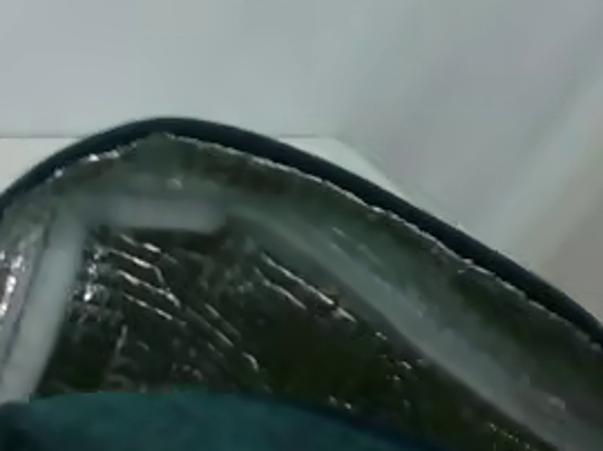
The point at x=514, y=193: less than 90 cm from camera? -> No.
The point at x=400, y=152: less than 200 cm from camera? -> Yes.
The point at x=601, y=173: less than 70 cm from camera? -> No.
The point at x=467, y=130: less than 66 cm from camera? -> No.
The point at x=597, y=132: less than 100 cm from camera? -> No.
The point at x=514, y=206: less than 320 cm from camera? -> Yes.
